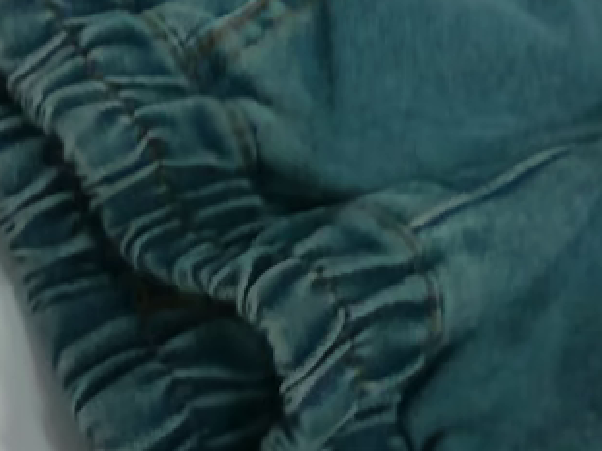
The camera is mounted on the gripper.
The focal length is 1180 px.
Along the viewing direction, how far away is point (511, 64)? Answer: 33.3 centimeters
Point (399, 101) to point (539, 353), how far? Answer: 7.0 centimeters
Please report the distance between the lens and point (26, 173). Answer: 23.0 centimeters
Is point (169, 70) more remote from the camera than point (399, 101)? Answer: No
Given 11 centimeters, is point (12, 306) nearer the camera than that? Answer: No
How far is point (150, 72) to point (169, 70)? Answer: 0.5 centimeters
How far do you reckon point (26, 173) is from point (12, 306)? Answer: 2.7 centimeters
